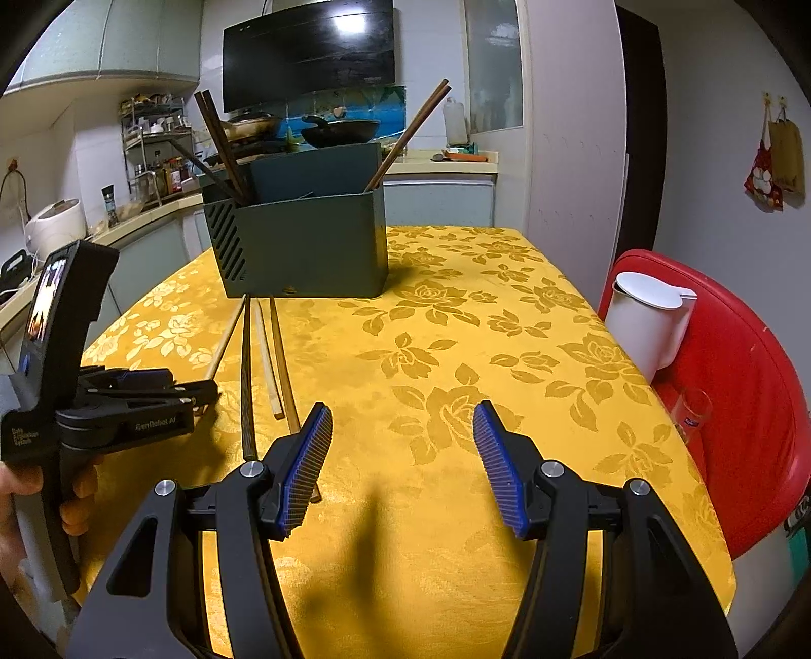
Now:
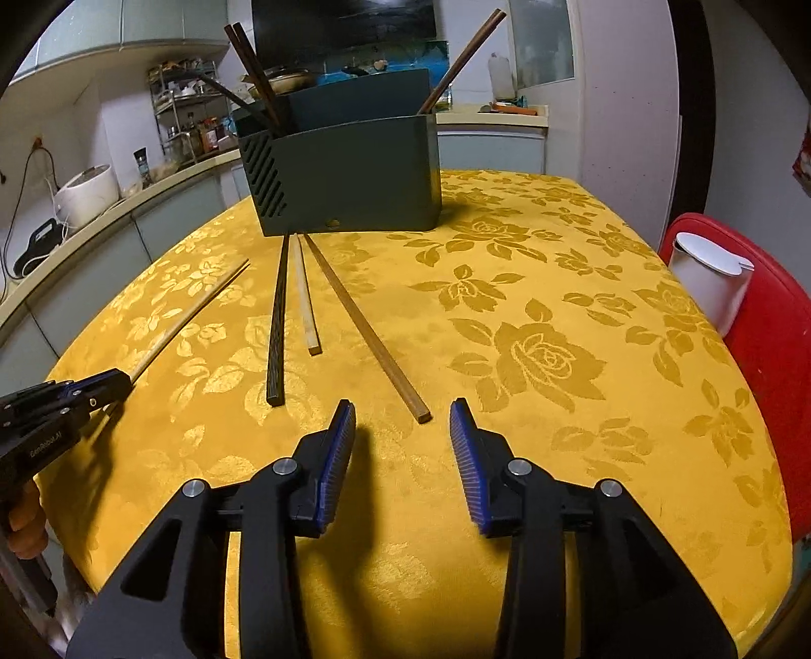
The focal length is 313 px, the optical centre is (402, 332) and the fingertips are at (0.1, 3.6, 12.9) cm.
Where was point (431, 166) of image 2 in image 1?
[377, 238]
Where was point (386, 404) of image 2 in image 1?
[338, 461]
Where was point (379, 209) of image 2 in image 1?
[330, 278]
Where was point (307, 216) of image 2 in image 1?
[266, 284]
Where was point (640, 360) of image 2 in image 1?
[557, 412]
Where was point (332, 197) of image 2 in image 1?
[288, 266]
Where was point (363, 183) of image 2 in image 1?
[316, 255]
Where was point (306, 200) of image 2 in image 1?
[266, 268]
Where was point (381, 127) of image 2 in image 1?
[332, 203]
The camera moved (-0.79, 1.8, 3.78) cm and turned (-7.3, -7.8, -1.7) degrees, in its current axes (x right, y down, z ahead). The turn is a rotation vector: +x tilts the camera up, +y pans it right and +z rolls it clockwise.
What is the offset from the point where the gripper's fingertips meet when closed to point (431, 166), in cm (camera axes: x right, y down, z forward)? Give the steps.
Same point in image 1: (377, 238)
Lens distortion: too large to triangulate
Depth ≈ 26.2 cm
Right of the camera ≈ 2.7 cm
Down from the camera ≈ -15.5 cm
From the fingertips = (right, down, depth) - fingertips = (2.7, -15.5, 26.2) - (0.1, 3.6, 12.9) = (2.6, -19.1, 13.3) cm
Would closing now pinch that exact spot? no
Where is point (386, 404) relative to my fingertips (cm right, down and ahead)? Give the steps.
Same point in image 1: (338, 461)
Lens distortion: small
Without the rotation = (338, 461) rotated by (7.3, 7.8, 1.7) degrees = (380, 413)
Shift in y = 413 - 404 = 9 px, too small to triangulate
Depth ≈ 14.1 cm
Right of the camera = (x - centre x) * depth / focal length = (386 - 402) * 14.1 / 313 = -0.7 cm
Down from the camera = (y - centre y) * depth / focal length = (404 - 332) * 14.1 / 313 = 3.2 cm
From the fingertips = (right, down, depth) - fingertips = (-0.7, 3.2, 14.1) - (0.1, 3.6, 12.9) = (-0.8, -0.4, 1.2) cm
Would closing now pinch that exact spot? maybe
